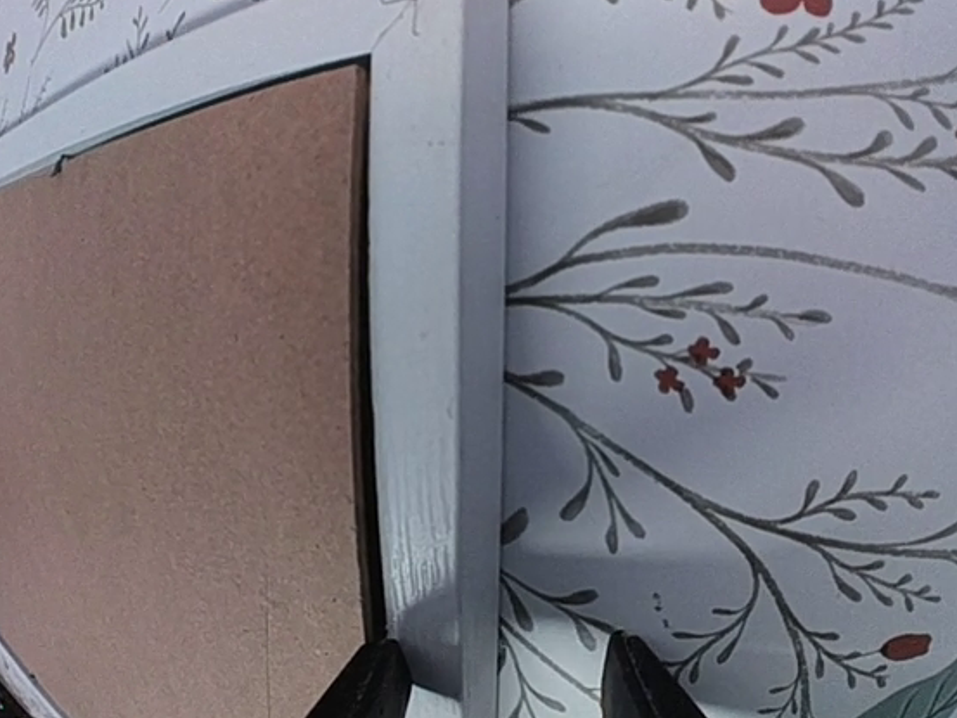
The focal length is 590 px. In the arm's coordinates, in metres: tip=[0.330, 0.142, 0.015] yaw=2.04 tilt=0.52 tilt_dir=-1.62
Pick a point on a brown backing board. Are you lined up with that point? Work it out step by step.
Brown backing board: at (149, 334)
Going straight down, the gripper lands at: (523, 636)
Error right in the image: about -0.085 m
Error up in the image: about 0.055 m
Image right, in the arm's axes = (cos(yaw), sin(yaw)) = (cos(2.04), sin(2.04)) = (-0.452, 0.892)
Image up, in the arm's axes = (-sin(yaw), cos(yaw)) = (-0.892, -0.452)
Move = error right * image right + error up * image up = -0.085 * (-0.452, 0.892) + 0.055 * (-0.892, -0.452) = (-0.011, -0.101) m
Target = tip + move = (0.330, 0.142) + (-0.011, -0.101) = (0.319, 0.041) m
Distance to move = sqrt((-0.011)^2 + (-0.101)^2) = 0.102 m
Lined up (within 0.02 m)? 0.102 >= 0.02, so no
